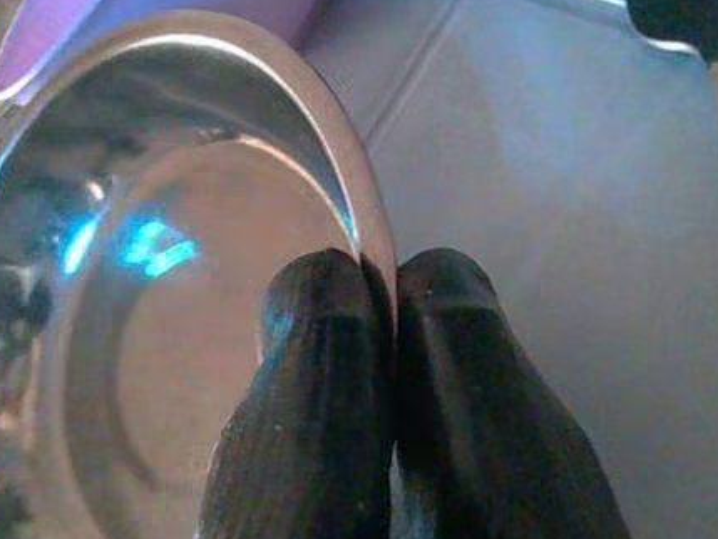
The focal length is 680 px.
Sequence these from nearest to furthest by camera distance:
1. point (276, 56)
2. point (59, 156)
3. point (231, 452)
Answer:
point (231, 452) → point (276, 56) → point (59, 156)

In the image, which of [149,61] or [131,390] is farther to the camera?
[131,390]

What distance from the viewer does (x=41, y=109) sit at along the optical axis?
6.16 inches

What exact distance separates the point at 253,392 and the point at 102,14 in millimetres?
162

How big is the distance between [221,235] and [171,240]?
21 mm

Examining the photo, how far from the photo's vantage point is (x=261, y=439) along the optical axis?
2.48 inches

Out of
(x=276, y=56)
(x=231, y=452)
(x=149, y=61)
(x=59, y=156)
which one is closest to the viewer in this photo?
(x=231, y=452)

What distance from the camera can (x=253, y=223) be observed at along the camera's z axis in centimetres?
14.8

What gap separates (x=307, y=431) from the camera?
63mm

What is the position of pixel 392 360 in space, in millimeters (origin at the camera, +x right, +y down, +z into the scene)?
(4, 11, 83)

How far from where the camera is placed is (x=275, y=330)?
81 mm

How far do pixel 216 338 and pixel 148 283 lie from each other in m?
0.03

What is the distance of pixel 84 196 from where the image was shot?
17.2 cm

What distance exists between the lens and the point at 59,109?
0.16 metres

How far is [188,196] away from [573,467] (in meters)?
0.12

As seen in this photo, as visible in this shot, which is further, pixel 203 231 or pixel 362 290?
pixel 203 231

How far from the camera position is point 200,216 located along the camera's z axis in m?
0.16

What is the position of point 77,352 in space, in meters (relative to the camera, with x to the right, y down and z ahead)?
(-0.076, 0.023, 0.182)

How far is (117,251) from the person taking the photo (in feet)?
0.59

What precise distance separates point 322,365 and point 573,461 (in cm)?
2.5

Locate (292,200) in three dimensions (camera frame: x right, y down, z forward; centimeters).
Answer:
(-1.4, -1.4, 14.0)

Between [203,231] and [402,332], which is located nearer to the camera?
[402,332]

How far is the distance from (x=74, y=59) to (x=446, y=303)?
0.370 ft
